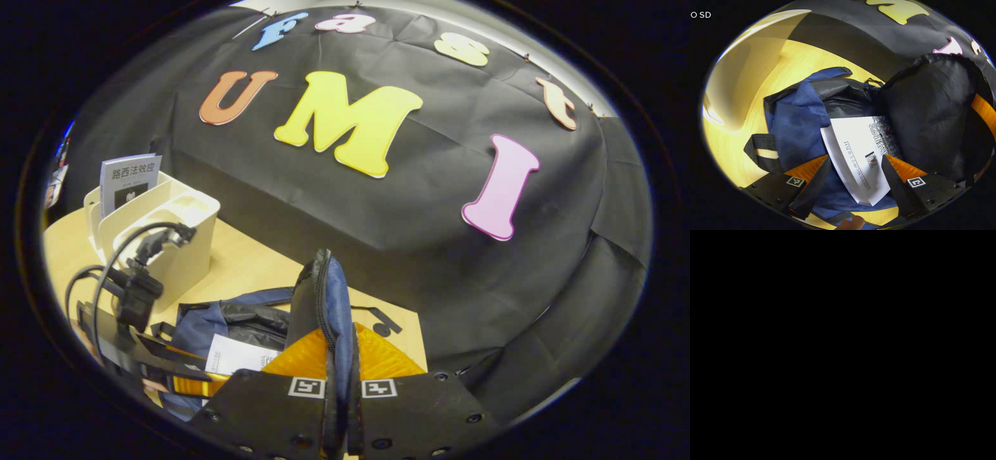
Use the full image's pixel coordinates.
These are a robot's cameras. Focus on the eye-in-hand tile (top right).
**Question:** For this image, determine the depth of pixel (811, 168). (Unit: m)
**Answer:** 0.102 metres from the camera.

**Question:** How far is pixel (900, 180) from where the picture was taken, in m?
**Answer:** Somewhere near 0.070 metres.

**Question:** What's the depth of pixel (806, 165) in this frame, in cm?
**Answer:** The camera is 10.9 centimetres from pixel (806, 165).

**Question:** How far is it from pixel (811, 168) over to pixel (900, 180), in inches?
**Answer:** Estimated: 3.9 inches.

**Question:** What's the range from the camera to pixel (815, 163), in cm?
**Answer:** 11.8 centimetres from the camera.

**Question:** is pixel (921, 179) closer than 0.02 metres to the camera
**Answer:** Nope

